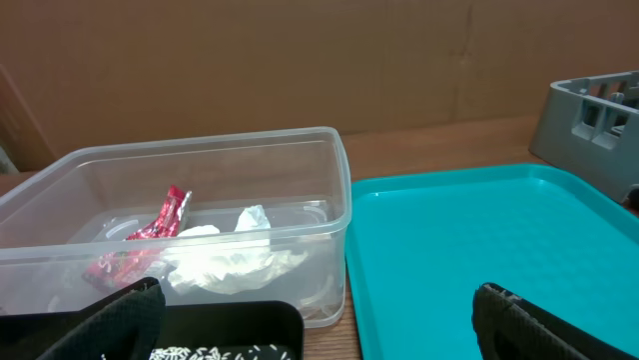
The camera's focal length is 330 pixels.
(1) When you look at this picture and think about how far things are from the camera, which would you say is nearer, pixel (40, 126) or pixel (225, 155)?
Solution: pixel (225, 155)
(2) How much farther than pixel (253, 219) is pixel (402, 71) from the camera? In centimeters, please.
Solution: 28.3 cm
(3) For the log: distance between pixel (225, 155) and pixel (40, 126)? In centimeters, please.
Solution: 47.1 cm
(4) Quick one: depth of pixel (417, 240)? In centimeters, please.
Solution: 35.2 cm
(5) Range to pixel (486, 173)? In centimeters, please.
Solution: 43.6 cm
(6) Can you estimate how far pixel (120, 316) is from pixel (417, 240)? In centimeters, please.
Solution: 31.8 cm
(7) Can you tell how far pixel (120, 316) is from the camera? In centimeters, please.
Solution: 7.5 cm
